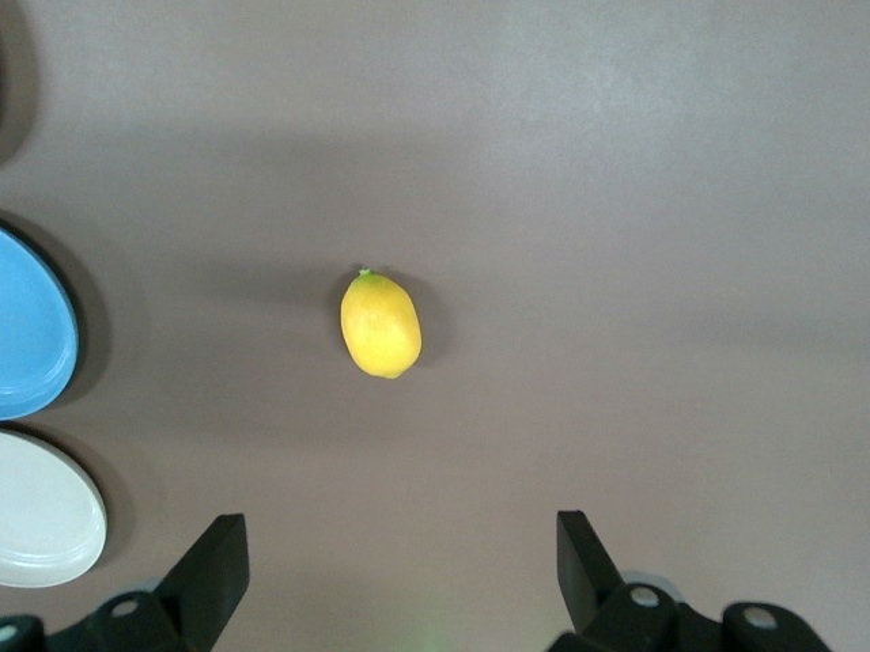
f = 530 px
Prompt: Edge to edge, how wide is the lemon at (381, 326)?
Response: That'd be about 2.6 inches.

